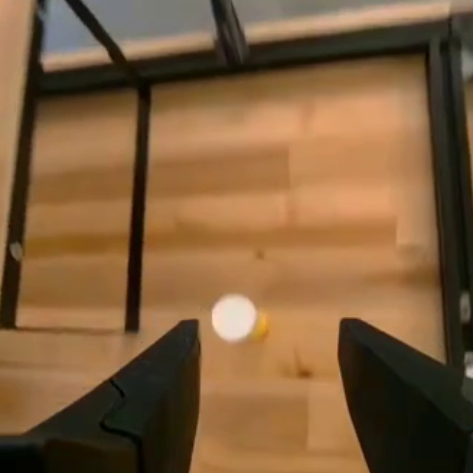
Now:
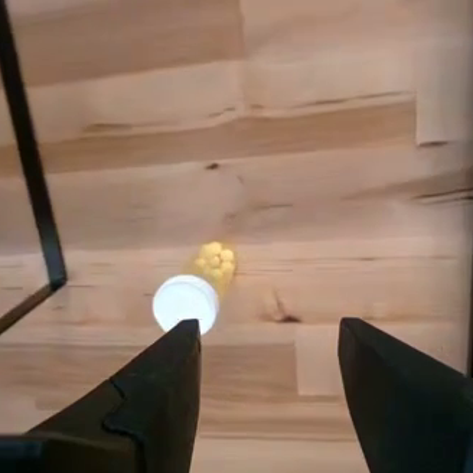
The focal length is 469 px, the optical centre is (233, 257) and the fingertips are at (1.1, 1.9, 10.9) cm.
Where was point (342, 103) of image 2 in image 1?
[348, 217]
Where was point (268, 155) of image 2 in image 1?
[298, 249]
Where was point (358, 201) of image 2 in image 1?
[357, 283]
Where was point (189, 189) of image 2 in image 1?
[241, 270]
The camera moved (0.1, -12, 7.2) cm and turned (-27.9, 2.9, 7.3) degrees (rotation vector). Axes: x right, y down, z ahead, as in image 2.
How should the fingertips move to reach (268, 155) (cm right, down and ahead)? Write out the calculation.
In image 1: (298, 249)
Lens distortion: small
Without the rotation = (298, 249) rotated by (27.9, -2.9, -7.3) degrees = (263, -9)
Disparity in y = -9 − 155 = -164 px
Pixels from centre = -9 − 257 = -266 px
Depth = (focal length × move down − pixels from centre × move ahead) / disparity = (469 × (-12) − (-266) × 7.2) / (-164) = (-5628 − (-1915.2)) / (-164) = -3712.8 / (-164) = 22.6 cm
Right of the camera = (x − centre x) × depth / focal length = (268 − 233) × 22.6 / 469 = 1.7 cm
Down from the camera = (y − centre y) × depth / focal length = (155 − 257) × 22.6 / 469 = -4.9 cm
From the fingertips = (right, down, depth) − fingertips = (1.7, -4.9, 22.6) − (1.1, 1.9, 10.9) = (0.6, -6.8, 11.7) cm
Between the fingers? no
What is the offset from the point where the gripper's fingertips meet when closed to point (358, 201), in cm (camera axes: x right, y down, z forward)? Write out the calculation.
In image 1: (357, 283)
Lens distortion: small
Without the rotation = (357, 283) rotated by (27.9, -2.9, -7.3) degrees = (330, 26)
Disparity in y = 26 − 201 = -175 px
Pixels from centre = 26 − 257 = -231 px
Depth = (focal length × move down − pixels from centre × move ahead) / disparity = (469 × (-12) − (-231) × 7.2) / (-175) = (-5628 − (-1663.2)) / (-175) = -3964.8 / (-175) = 22.7 cm
Right of the camera = (x − centre x) × depth / focal length = (358 − 233) × 22.7 / 469 = 6.1 cm
Down from the camera = (y − centre y) × depth / focal length = (201 − 257) × 22.7 / 469 = -2.7 cm
From the fingertips = (right, down, depth) − fingertips = (6.1, -2.7, 22.7) − (1.1, 1.9, 10.9) = (5.0, -4.6, 11.8) cm
Between the fingers? no
